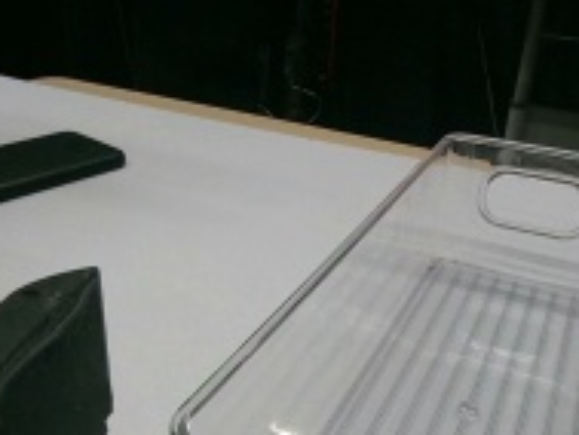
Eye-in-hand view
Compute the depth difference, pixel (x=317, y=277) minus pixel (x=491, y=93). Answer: About -168.2 cm.
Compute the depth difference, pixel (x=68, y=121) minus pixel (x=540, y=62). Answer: About -122.7 cm.
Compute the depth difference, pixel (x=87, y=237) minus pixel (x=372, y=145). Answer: About -24.0 cm.
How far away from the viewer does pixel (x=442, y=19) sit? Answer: About 187.1 cm.
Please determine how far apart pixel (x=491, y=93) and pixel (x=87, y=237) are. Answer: About 168.7 cm.
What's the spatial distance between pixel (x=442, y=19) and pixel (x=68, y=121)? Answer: About 149.9 cm.
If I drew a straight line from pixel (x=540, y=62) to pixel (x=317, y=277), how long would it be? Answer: About 180.0 cm.
